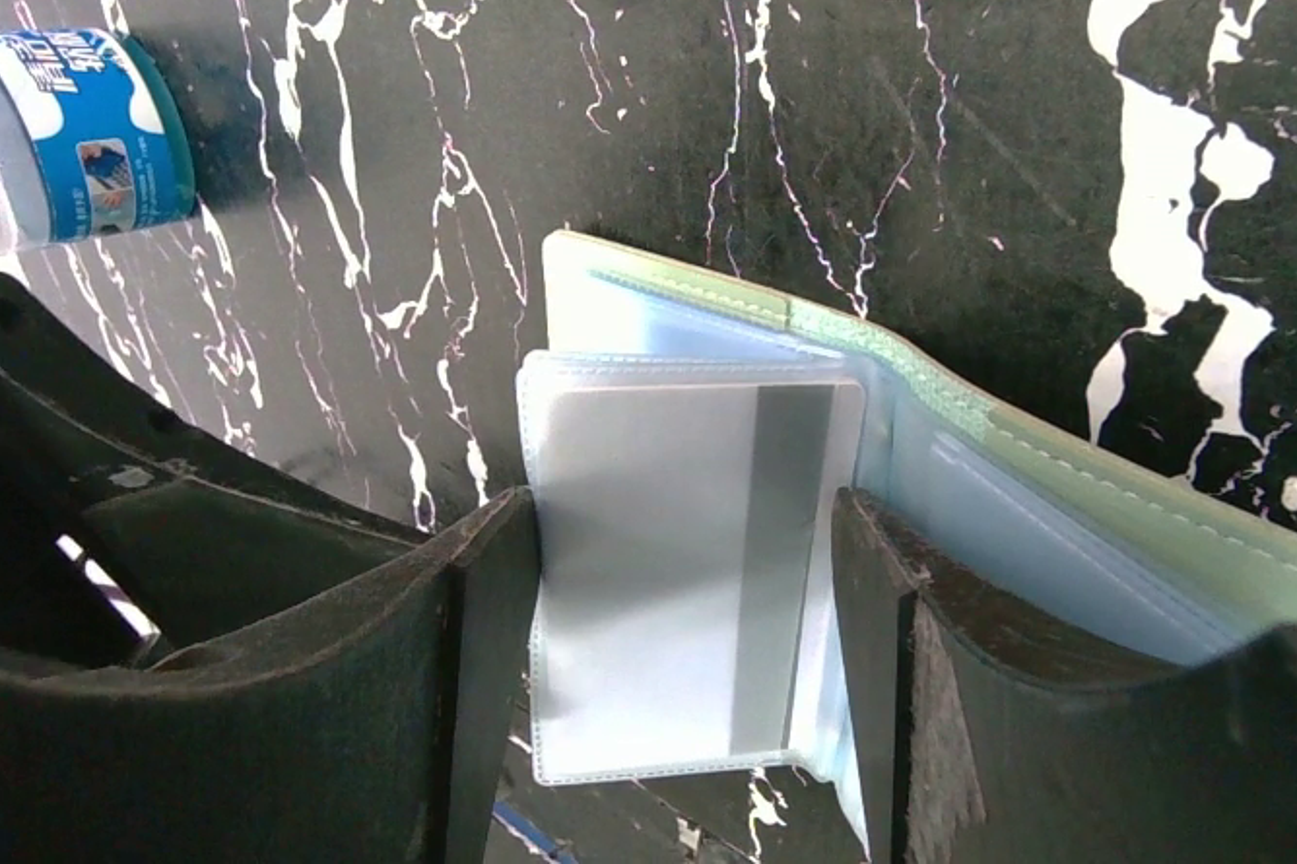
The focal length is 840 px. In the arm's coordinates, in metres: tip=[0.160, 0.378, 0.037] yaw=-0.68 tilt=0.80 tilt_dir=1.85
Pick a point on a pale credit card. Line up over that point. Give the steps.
Pale credit card: pixel (661, 554)
Spot straight below the gripper: (683, 506)
Gap right in the image ≈ 0.002 m
Gap up in the image ≈ -0.006 m
Image right, in the arm's axes = (cos(yaw), sin(yaw)) = (cos(-0.68), sin(-0.68)) = (0.778, -0.629)
Image up, in the arm's axes = (-sin(yaw), cos(yaw)) = (0.629, 0.778)
Move = gap right × image right + gap up × image up = 0.002 × (0.778, -0.629) + (-0.006) × (0.629, 0.778) = (-0.002, -0.006) m
New position = tip + move = (0.160, 0.378) + (-0.002, -0.006) = (0.158, 0.372) m
Length of the move = √((-0.002)² + (-0.006)²) = 0.006 m
Lined up already (within 0.02 m)? 0.006 < 0.02, so yes
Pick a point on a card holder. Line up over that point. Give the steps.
Card holder: pixel (1146, 515)
Spot straight below the gripper: (683, 506)
Gap right in the image ≈ 0.072 m
Gap up in the image ≈ 0.024 m
Image right, in the arm's axes = (cos(yaw), sin(yaw)) = (cos(-0.68), sin(-0.68)) = (0.778, -0.629)
Image up, in the arm's axes = (-sin(yaw), cos(yaw)) = (0.629, 0.778)
Move = gap right × image right + gap up × image up = 0.072 × (0.778, -0.629) + 0.024 × (0.629, 0.778) = (0.071, -0.027) m
New position = tip + move = (0.160, 0.378) + (0.071, -0.027) = (0.231, 0.351) m
Length of the move = √(0.071² + (-0.027)²) = 0.076 m
Lined up already (within 0.02 m)? 0.076 ≥ 0.02, so no
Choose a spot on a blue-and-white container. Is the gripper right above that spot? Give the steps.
Blue-and-white container: pixel (68, 127)
Spot straight below the gripper: (683, 506)
Gap right in the image ≈ -0.230 m
Gap up in the image ≈ 0.048 m
Image right, in the arm's axes = (cos(yaw), sin(yaw)) = (cos(-0.68), sin(-0.68)) = (0.778, -0.629)
Image up, in the arm's axes = (-sin(yaw), cos(yaw)) = (0.629, 0.778)
Move = gap right × image right + gap up × image up = -0.230 × (0.778, -0.629) + 0.048 × (0.629, 0.778) = (-0.149, 0.182) m
New position = tip + move = (0.160, 0.378) + (-0.149, 0.182) = (0.011, 0.560) m
Length of the move = √((-0.149)² + 0.182²) = 0.235 m
Lined up (within 0.02 m)? 0.235 ≥ 0.02, so no
